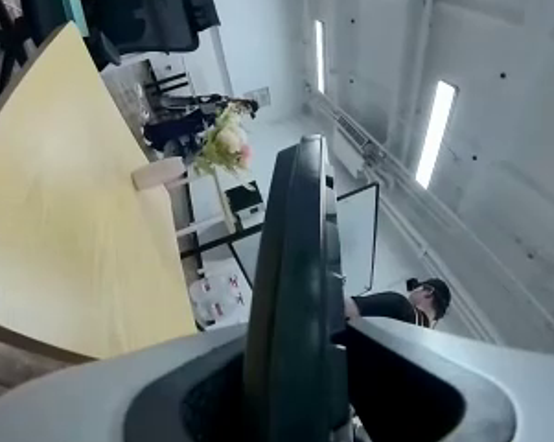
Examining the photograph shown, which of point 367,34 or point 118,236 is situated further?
point 367,34

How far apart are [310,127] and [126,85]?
384.1 centimetres

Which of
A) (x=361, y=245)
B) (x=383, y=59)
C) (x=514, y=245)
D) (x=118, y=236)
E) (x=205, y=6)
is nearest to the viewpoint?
(x=118, y=236)

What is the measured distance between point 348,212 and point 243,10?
483.2 centimetres

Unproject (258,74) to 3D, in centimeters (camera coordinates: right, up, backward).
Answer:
(-45.3, 307.7, -541.5)

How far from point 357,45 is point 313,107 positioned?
79.45 inches

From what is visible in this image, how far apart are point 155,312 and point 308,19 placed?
5762 millimetres

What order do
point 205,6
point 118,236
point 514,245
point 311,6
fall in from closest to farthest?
point 118,236 < point 205,6 < point 514,245 < point 311,6

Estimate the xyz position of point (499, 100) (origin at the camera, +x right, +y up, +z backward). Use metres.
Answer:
(2.414, 1.284, -2.272)

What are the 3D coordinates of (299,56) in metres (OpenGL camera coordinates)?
(0.399, 3.508, -5.296)

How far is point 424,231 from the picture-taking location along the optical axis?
3.632m

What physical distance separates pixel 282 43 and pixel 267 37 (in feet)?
1.120

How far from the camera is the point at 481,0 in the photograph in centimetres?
185.6

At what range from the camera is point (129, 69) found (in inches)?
141.70

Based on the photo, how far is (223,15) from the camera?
14.270 feet

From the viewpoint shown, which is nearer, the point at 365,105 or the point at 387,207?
the point at 387,207

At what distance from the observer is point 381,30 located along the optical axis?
10.917 ft

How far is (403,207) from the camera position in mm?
3911

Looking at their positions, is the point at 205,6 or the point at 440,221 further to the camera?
the point at 440,221

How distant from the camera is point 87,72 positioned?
20.68 inches

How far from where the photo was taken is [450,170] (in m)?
3.459

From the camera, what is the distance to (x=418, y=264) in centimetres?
367.1

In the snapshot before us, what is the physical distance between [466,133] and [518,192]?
988 millimetres
